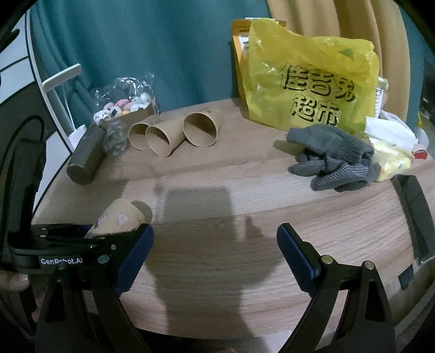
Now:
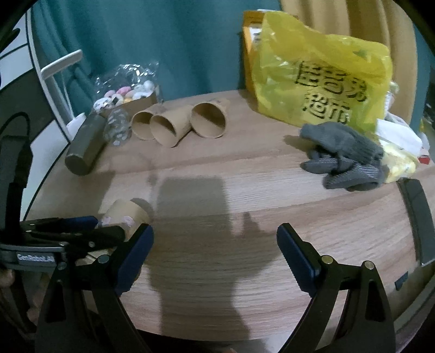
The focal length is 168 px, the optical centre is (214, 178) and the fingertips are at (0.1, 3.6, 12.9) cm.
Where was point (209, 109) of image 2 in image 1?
[201, 119]
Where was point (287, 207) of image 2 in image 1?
[276, 209]
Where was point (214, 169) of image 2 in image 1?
[207, 176]
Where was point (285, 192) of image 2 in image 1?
[276, 195]
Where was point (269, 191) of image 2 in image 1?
[261, 194]
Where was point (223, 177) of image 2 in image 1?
[216, 182]
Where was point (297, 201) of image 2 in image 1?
[287, 204]
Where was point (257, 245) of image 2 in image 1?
[248, 246]
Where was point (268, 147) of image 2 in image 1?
[258, 153]
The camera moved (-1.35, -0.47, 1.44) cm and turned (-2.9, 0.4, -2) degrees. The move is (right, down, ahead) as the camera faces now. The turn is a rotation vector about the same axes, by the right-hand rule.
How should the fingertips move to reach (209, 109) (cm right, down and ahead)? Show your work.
Match in image 1: (201, 119)
Lens distortion: small
Corrected for the turn = (201, 119) rotated by (2.9, -0.4, 2) degrees = (202, 109)
Disparity in x = 202 − 209 = -7 px, too small to triangulate
Depth ≈ 31.9 cm
Right of the camera ≈ -1.1 cm
Down from the camera ≈ -14.0 cm
From the fingertips = (right, down, depth) − fingertips = (-1.1, -14.0, 31.9) − (0.1, 3.6, 12.9) = (-1.2, -17.6, 19.0) cm
Between the fingers? no
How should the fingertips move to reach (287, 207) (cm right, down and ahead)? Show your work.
Match in image 1: (276, 209)
Lens distortion: too large to triangulate
Depth ≈ 19.6 cm
Right of the camera ≈ 9.2 cm
Down from the camera ≈ 3.5 cm
From the fingertips = (right, down, depth) − fingertips = (9.2, 3.5, 19.6) − (0.1, 3.6, 12.9) = (9.1, -0.1, 6.7) cm
Between the fingers? no
